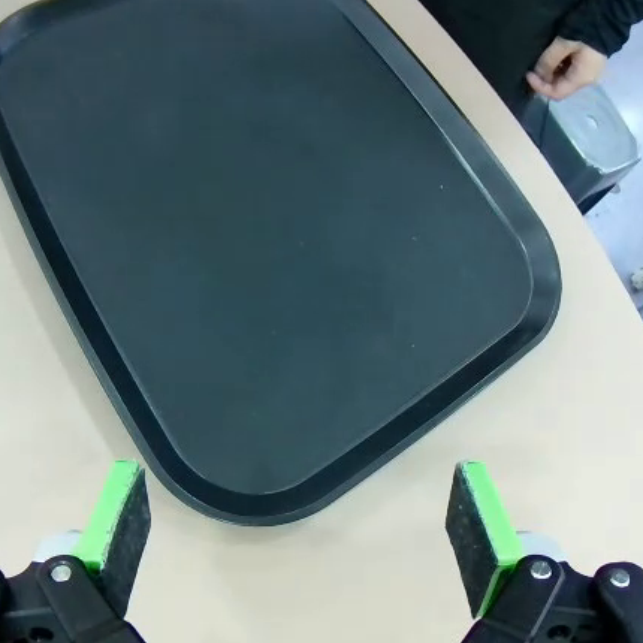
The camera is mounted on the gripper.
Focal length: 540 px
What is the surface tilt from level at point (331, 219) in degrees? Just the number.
0

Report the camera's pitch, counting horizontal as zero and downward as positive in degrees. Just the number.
67

